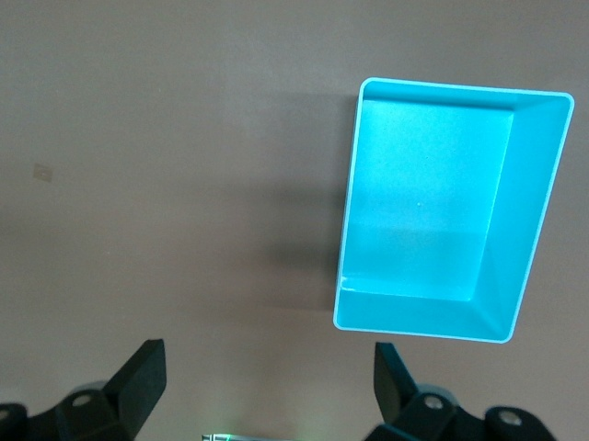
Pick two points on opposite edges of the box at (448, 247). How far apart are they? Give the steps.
Real size ≈ 31.8 cm
Endpoints: (438, 337), (467, 87)
Size in pixels = √((467 - 438)² + (337 - 87)²) = 252 px
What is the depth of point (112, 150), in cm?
53.0
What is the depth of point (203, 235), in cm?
55.7
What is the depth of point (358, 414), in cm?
62.9
